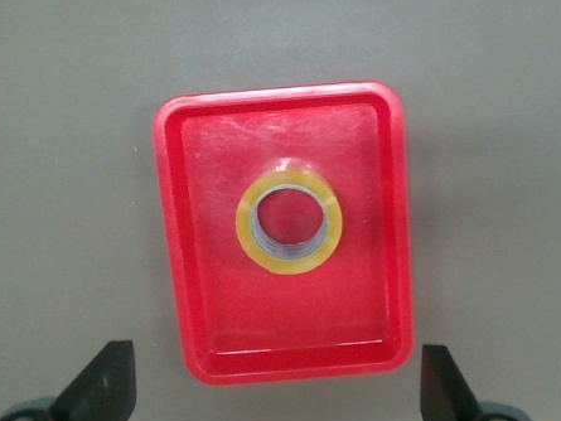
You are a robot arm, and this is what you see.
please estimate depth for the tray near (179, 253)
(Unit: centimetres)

55.0 cm

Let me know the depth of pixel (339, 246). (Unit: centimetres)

57.0 cm

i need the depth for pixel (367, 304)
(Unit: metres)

0.585 m

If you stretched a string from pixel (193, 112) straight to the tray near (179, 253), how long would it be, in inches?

6.1 in

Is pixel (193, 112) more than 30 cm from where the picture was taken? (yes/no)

yes

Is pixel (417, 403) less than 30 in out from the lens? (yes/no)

yes

